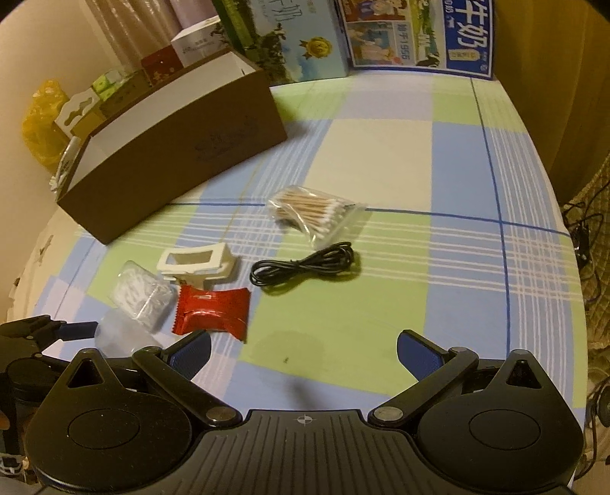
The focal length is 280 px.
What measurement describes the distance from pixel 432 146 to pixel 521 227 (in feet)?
0.493

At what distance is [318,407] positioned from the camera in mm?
200

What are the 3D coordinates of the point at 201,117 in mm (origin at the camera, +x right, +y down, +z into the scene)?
(-128, -182, 305)

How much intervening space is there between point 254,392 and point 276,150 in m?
0.310

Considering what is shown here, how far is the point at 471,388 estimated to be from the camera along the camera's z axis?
7.7cm

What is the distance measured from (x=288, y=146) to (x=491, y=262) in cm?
29.7

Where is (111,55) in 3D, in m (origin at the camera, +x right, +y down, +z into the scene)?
(-1.315, -1.425, 1.202)

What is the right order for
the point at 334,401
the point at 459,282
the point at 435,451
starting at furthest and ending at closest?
the point at 459,282, the point at 334,401, the point at 435,451

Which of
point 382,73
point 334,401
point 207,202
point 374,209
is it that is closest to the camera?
point 334,401

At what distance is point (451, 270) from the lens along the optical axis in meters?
0.228

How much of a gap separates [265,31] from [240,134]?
25.6 cm

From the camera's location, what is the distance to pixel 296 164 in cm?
35.0

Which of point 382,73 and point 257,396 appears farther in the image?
point 382,73

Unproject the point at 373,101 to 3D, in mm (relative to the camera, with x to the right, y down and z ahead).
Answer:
(110, -257, 390)

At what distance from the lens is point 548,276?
19.3 cm

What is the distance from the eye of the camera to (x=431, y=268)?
0.234m

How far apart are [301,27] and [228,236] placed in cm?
39.7

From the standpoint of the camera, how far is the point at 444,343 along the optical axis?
0.199 metres

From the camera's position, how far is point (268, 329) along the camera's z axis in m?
0.245

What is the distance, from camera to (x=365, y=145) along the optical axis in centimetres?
33.8

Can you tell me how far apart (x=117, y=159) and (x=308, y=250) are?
274mm

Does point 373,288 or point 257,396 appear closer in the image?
point 257,396
